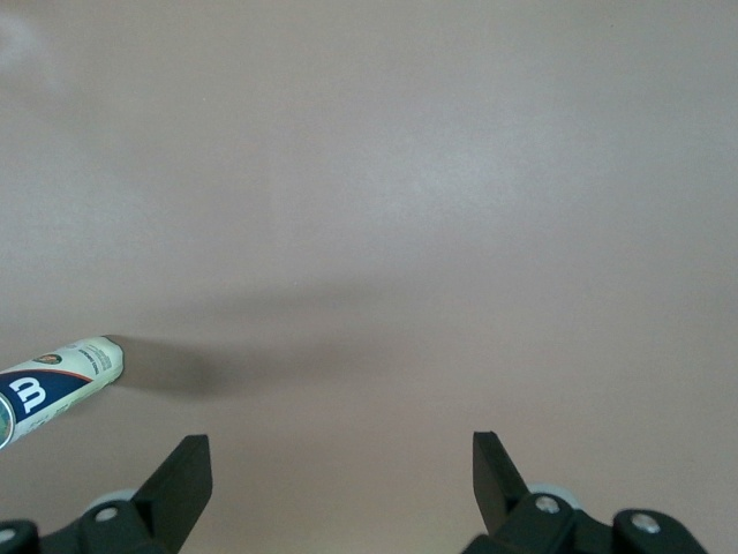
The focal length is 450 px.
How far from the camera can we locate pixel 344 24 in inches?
22.76

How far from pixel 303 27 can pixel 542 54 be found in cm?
31.4

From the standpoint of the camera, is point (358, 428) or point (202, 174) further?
point (358, 428)

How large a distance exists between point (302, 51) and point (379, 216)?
0.239 m

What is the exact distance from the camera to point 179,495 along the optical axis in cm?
12.7

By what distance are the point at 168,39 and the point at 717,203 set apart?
0.767m

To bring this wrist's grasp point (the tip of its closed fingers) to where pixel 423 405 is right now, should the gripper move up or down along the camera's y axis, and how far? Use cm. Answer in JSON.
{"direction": "down", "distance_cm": 12.4}

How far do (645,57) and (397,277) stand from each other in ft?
1.415

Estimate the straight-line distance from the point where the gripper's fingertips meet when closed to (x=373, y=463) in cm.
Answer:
53.8

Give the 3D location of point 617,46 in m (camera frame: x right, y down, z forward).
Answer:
(0.318, -0.301, 0.572)

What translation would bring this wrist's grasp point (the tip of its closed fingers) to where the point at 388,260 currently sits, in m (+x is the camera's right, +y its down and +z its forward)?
(0.033, -0.085, 0.456)

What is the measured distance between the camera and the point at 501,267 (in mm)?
617

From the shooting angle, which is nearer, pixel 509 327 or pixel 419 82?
pixel 419 82

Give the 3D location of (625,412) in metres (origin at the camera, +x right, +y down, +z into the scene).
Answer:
(0.367, 0.193, 0.640)

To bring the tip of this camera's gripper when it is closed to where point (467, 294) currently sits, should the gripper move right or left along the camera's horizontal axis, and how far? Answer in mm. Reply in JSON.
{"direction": "right", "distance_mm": 144}

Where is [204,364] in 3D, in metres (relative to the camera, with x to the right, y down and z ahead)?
(-0.241, 0.123, 0.643)

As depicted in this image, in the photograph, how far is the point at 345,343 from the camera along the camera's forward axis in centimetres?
63.6

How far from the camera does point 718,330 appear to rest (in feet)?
2.035

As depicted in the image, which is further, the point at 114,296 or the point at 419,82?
the point at 114,296

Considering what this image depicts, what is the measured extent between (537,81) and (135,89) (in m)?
0.536

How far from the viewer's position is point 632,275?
0.613 metres

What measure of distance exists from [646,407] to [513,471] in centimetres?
63.7

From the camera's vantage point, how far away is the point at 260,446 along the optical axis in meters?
0.657

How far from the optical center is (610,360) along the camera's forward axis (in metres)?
0.630

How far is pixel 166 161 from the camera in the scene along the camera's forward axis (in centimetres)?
60.7
